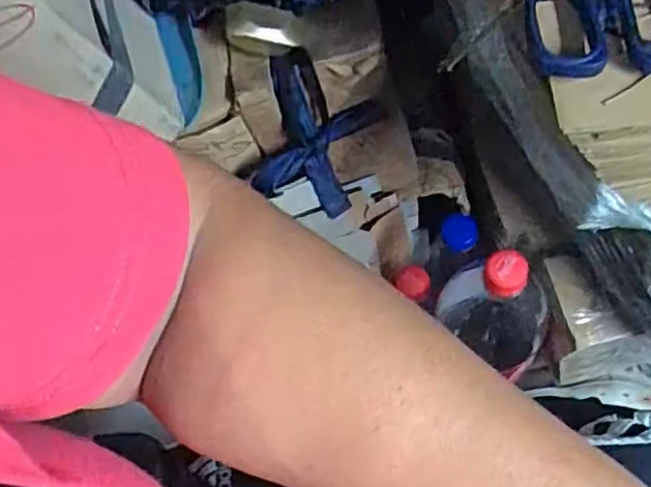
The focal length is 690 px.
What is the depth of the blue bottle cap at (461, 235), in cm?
61.0
